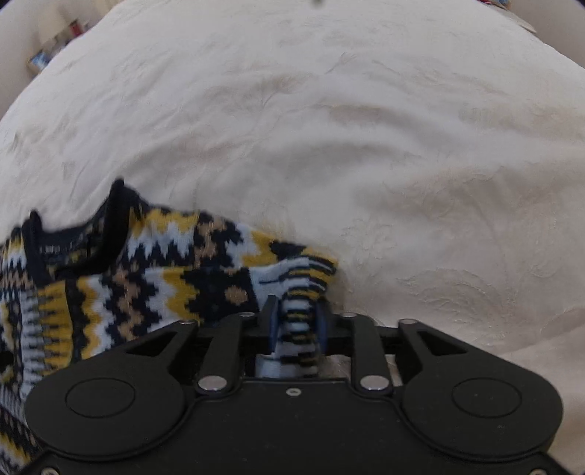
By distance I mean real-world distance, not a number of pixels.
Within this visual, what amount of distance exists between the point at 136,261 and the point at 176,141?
0.401 ft

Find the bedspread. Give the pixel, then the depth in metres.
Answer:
[365,145], 0.188 metres

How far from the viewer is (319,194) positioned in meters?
0.178

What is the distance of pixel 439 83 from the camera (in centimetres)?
21.2

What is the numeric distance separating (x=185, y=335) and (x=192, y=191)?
0.145m

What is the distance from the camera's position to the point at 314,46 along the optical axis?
26.9 centimetres

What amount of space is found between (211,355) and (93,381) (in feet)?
0.112

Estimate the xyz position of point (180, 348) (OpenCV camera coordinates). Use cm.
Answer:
(-3.3, 3.2, 7.0)

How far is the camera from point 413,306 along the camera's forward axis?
13.3 cm

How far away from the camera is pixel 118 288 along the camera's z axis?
0.526 ft

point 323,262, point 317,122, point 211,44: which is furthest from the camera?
point 211,44

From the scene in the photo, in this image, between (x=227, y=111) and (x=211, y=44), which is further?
(x=211, y=44)

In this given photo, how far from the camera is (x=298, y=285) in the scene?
125 mm

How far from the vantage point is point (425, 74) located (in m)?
0.221

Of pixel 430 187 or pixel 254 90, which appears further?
pixel 254 90

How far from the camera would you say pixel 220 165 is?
0.670 ft

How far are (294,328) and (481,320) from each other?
102 mm

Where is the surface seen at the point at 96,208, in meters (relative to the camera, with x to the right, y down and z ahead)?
(-0.190, -0.029, 0.214)
